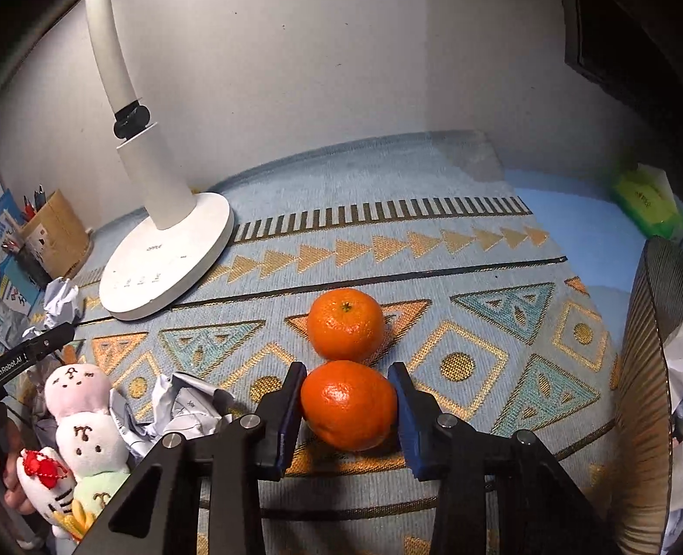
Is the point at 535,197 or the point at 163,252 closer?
the point at 163,252

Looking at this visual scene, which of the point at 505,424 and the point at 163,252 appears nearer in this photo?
the point at 505,424

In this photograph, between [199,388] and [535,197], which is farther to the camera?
[535,197]

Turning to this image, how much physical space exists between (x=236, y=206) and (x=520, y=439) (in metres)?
0.283

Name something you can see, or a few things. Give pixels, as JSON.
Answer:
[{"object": "woven basket", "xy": [646, 385]}, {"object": "green pack", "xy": [646, 205]}]

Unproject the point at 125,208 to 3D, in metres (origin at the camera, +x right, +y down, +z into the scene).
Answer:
(-0.303, -0.105, 0.279)

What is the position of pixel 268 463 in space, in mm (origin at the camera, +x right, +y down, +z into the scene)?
(-21, 52, 60)

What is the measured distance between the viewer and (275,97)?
21.8cm

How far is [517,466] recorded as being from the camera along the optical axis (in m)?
0.050

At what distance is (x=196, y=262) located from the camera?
180 mm

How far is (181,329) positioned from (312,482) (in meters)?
0.132

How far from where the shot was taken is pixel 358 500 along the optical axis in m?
0.087

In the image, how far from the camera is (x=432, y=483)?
0.088m

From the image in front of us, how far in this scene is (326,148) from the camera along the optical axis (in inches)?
10.36

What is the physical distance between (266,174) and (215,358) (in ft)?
0.683

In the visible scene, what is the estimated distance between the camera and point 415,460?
2.53 inches

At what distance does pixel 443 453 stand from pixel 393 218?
0.179m

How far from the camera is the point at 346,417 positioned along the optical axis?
0.084 m
